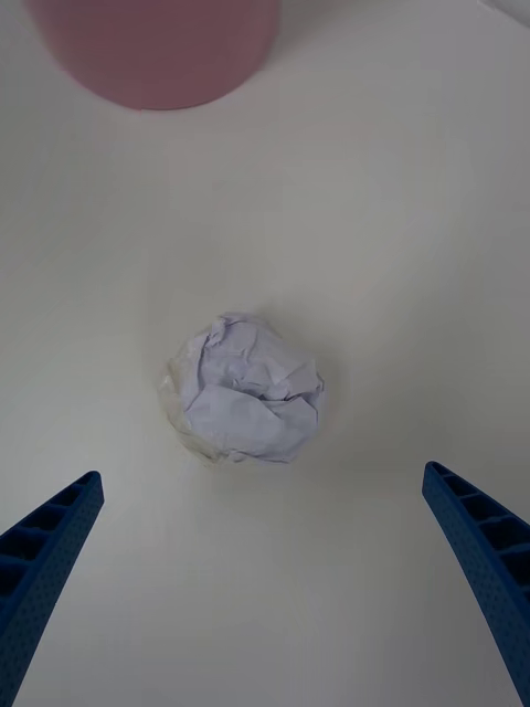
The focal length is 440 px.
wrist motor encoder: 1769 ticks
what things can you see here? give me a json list ["crumpled paper ball", "pink object with a rounded edge", "white surface", "blue gripper fingers"]
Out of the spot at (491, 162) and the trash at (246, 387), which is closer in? the trash at (246, 387)
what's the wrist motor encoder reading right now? the wrist motor encoder reads 1769 ticks.
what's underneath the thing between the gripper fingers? it's resting on a plain white surface.
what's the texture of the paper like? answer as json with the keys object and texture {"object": "paper", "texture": "crumpled and creased"}
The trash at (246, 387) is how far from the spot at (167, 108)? 0.188 m
